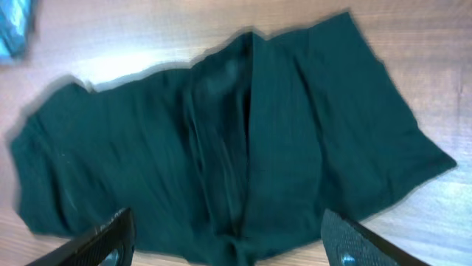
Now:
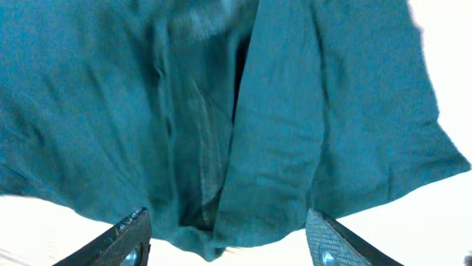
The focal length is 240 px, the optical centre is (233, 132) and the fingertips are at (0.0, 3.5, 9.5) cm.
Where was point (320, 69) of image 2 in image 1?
[309, 104]
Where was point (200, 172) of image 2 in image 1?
[227, 197]
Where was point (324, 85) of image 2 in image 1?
[316, 116]
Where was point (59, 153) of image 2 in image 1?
[117, 197]
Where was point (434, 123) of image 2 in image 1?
[416, 130]
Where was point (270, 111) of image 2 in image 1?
[274, 143]
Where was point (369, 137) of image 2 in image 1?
[361, 152]
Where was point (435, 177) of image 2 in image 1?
[428, 177]
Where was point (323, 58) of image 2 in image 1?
[310, 96]
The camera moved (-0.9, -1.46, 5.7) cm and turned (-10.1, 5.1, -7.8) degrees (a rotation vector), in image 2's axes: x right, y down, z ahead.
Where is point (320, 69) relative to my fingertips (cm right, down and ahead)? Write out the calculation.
In image 1: (309, 104)
Lens distortion: small
Without the rotation = (309, 104) rotated by (10.1, -5.1, 7.8) degrees = (294, 71)
Shift in x = 294 - 320 = -26 px
Pixels from centre = 294 - 233 = 61 px
Depth = (focal length * move right - pixels from centre * move ahead) / shift = (240 * (-0.9) - 61 * 5.7) / (-26) = (-216 - 347.7) / (-26) = -563.7 / (-26) = 21.7 cm
Right of the camera = (x - centre x) * depth / focal length = (320 - 233) * 21.7 / 240 = 7.9 cm
Down from the camera = (y - centre y) * depth / focal length = (69 - 132) * 21.7 / 240 = -5.7 cm
From the fingertips = (right, down, depth) - fingertips = (7.9, -5.7, 21.7) - (0.0, 3.5, 9.5) = (7.9, -9.2, 12.2) cm
Between the fingers? no
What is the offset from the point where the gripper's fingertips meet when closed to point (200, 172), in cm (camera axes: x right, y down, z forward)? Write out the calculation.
In image 1: (227, 197)
Lens distortion: small
Without the rotation = (227, 197) rotated by (10.1, -5.1, 7.8) degrees = (200, 151)
Shift in y = 151 - 172 = -21 px
Pixels from centre = 151 - 132 = 19 px
Depth = (focal length * move down - pixels from centre * move ahead) / shift = (240 * (-1.46) - 19 * 5.7) / (-21) = (-350.4 - 108.3) / (-21) = -458.7 / (-21) = 21.8 cm
Right of the camera = (x - centre x) * depth / focal length = (200 - 233) * 21.8 / 240 = -3.0 cm
Down from the camera = (y - centre y) * depth / focal length = (172 - 132) * 21.8 / 240 = 3.6 cm
From the fingertips = (right, down, depth) - fingertips = (-3.0, 3.6, 21.8) - (0.0, 3.5, 9.5) = (-3.0, 0.1, 12.3) cm
Between the fingers? no
